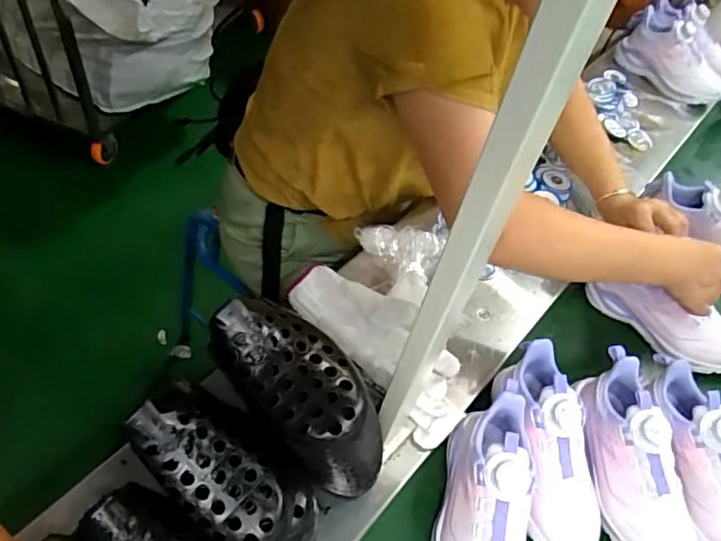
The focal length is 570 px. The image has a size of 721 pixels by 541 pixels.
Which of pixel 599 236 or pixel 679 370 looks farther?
pixel 679 370

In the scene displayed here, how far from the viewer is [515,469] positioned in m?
0.539

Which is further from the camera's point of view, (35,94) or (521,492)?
(35,94)

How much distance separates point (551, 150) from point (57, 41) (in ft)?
5.225

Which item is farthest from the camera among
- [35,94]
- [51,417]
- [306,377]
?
[35,94]

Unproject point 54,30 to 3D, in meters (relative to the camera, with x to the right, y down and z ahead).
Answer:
(-0.928, -0.724, 1.747)

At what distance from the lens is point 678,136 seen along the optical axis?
40.65 inches

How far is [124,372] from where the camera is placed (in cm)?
154.4

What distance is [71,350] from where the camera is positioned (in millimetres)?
1554

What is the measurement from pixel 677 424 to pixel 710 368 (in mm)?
180

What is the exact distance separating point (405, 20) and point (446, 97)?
0.352 feet

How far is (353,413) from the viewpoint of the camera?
42.8cm

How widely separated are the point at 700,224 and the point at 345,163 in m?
0.529

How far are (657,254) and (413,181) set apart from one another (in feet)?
1.110

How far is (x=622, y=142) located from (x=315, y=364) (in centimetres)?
80.5

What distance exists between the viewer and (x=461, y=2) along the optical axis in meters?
0.552

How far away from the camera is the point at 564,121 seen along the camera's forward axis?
2.775 ft

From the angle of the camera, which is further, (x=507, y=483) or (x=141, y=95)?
(x=141, y=95)

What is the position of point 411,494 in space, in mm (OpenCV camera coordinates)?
(56, 243, 612)

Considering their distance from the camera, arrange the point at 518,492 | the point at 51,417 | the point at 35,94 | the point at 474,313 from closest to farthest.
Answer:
the point at 518,492, the point at 474,313, the point at 51,417, the point at 35,94

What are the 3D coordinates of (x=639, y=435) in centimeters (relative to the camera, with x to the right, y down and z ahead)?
(29.0, 17.2, 59.2)

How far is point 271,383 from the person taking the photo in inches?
17.23

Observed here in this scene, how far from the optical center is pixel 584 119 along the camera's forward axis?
0.831m
